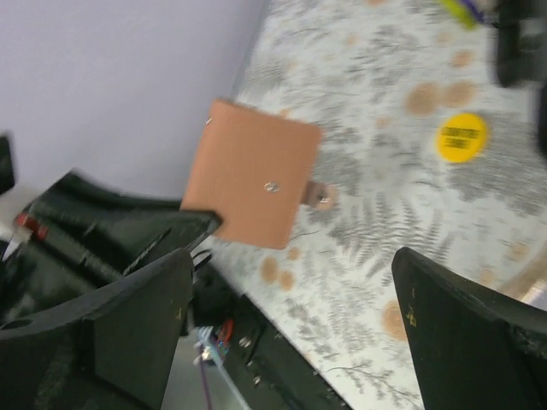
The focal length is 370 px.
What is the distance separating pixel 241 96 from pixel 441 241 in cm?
46.2

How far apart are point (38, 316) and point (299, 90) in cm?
52.4

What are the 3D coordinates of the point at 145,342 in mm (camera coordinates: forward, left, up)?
(104, 35, -38)

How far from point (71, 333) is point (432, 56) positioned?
0.432 meters

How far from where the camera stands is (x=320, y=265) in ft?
1.524

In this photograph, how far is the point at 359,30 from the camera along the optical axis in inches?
19.24

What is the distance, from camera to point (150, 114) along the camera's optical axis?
2.383 feet

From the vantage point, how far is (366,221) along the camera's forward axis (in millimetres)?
425

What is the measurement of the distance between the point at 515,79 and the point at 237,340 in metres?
0.480

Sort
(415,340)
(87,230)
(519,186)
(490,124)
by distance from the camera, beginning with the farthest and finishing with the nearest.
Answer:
(490,124)
(519,186)
(87,230)
(415,340)

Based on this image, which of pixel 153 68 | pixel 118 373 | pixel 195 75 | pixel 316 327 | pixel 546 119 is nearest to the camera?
pixel 118 373

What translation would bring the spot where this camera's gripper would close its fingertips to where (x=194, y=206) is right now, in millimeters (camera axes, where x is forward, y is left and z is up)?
(127, 66, 19)

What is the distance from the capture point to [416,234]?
0.374 meters

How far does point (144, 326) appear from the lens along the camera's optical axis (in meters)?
0.104

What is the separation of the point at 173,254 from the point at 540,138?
8.76 inches

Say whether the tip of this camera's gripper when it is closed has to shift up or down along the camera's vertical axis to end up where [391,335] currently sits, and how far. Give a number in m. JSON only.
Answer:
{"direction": "down", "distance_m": 0.115}

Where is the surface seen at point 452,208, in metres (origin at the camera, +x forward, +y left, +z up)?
(0.350, -0.175, -0.004)

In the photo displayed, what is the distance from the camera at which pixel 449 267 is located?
34.2cm

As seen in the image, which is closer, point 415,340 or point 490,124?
point 415,340

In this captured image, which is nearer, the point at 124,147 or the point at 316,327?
the point at 316,327

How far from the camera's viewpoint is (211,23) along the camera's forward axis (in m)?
0.720

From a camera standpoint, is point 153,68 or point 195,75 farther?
point 195,75

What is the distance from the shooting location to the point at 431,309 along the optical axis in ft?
0.344

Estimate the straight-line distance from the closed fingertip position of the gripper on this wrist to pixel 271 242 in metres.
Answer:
0.139

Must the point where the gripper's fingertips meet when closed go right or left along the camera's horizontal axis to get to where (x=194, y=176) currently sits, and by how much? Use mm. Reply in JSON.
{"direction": "left", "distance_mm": 64}

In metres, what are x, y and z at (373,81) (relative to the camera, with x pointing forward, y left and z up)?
(0.455, -0.124, 0.154)

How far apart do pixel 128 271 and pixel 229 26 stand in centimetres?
61.7
